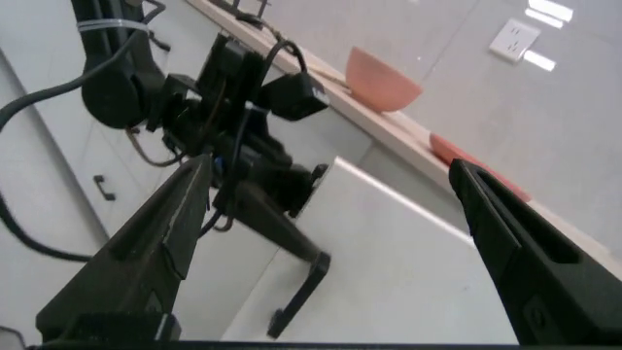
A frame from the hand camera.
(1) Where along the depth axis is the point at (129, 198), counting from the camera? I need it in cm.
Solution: Approximately 84.7 centimeters
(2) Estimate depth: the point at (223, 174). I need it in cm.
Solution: Approximately 26.0 centimeters
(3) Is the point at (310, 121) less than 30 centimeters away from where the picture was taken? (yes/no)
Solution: No
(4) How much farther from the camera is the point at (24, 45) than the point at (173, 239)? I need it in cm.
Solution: Approximately 117.0 centimeters
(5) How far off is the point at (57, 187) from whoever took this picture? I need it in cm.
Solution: Approximately 105.0 centimeters
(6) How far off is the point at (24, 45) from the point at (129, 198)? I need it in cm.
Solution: Approximately 97.7 centimeters
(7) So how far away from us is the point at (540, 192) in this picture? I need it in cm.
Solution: Approximately 81.5 centimeters
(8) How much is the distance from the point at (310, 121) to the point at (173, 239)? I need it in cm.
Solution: Approximately 43.3 centimeters
